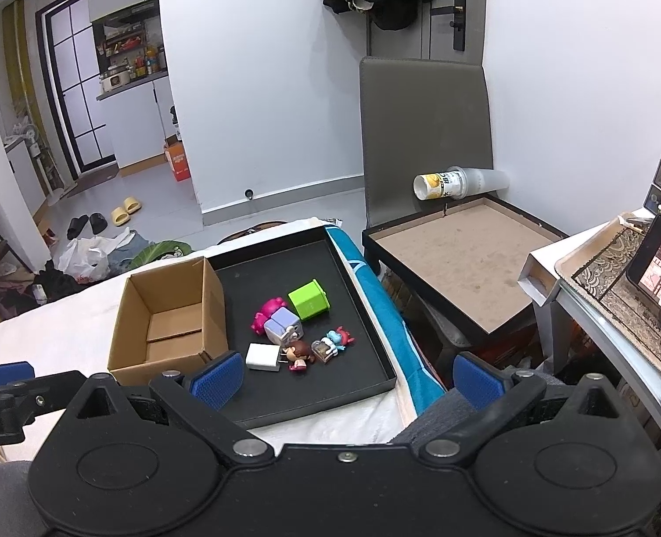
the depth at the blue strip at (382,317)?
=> Approx. 19.9 inches.
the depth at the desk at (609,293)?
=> Approx. 8.2 inches.
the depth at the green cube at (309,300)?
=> Approx. 19.5 inches.
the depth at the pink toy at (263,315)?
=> Approx. 19.9 inches.
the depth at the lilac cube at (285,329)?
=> Approx. 18.3 inches.
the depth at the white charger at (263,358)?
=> Approx. 17.8 inches.
